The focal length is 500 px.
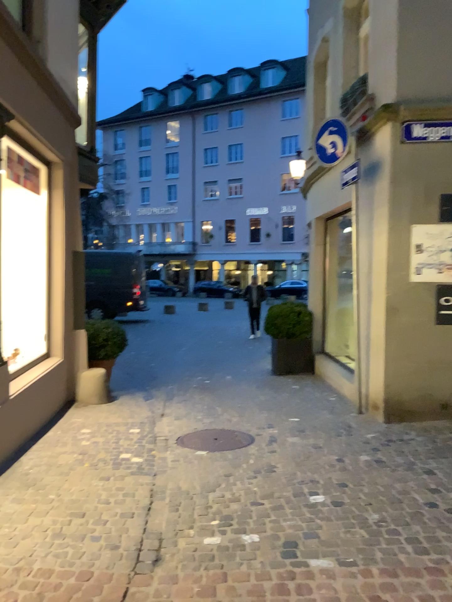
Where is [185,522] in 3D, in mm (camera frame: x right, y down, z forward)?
(-230, 1342, 2926)

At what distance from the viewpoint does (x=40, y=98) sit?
4.60 meters

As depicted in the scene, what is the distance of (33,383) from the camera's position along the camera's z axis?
4535mm

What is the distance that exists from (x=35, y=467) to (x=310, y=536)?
7.22 ft

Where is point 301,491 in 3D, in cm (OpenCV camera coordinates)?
(51, 131, 329)

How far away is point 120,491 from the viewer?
3.39 metres

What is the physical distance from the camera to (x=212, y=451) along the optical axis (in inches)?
166

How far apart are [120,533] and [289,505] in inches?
40.7

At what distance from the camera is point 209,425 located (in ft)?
16.3

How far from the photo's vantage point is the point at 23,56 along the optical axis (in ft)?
13.0

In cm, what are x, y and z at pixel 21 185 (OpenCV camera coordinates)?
(-190, -101, 464)

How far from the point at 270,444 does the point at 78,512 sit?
1.85 meters

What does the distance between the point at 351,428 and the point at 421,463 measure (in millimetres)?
1004

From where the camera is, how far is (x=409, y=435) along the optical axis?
4480mm

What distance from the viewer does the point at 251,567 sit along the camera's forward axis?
2432 mm

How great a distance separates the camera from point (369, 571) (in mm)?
2359
